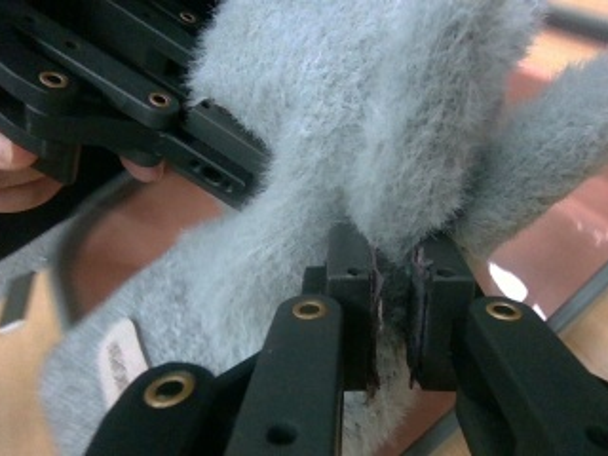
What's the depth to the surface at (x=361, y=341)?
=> 8cm
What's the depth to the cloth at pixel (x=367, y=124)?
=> 9cm
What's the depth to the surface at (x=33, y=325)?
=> 32cm
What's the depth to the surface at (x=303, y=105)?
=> 9cm
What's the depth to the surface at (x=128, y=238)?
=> 24cm
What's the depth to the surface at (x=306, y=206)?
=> 10cm
